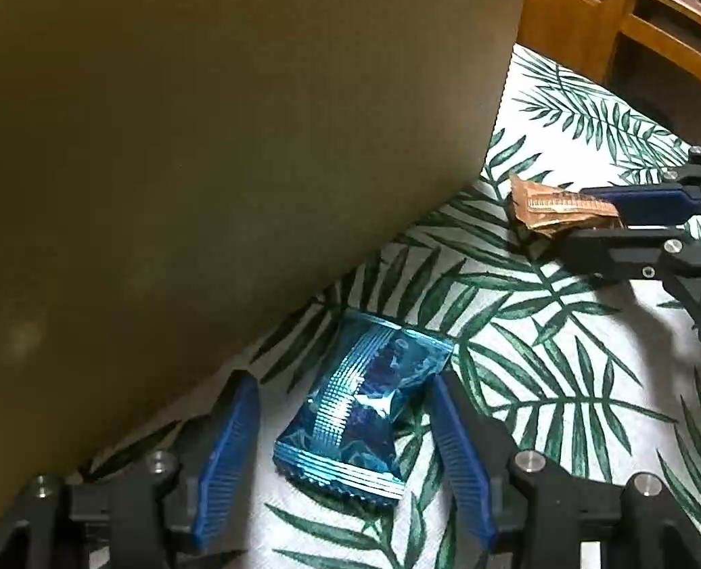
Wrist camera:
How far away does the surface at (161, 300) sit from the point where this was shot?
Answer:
Roughly 89 millimeters from the viewpoint.
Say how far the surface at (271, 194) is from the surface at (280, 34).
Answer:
About 38 millimeters, straight-line.
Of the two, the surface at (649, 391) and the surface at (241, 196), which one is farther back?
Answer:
Farther: the surface at (649, 391)
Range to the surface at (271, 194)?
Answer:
It's about 92 millimeters away.
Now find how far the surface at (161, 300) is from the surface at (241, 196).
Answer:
It comes to 30 millimeters.
